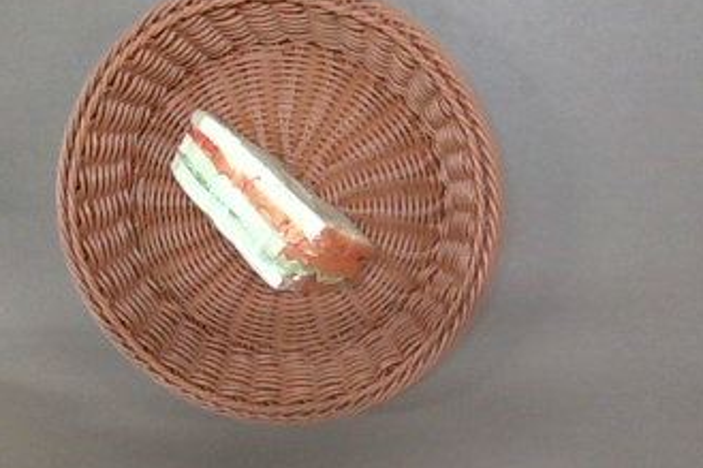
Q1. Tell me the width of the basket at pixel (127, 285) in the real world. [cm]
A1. Just about 29.2 centimeters.

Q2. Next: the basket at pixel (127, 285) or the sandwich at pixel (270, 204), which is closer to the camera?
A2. Pretty sure it's the sandwich.

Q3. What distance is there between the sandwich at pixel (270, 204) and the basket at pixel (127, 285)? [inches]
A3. roughly 6.0 inches

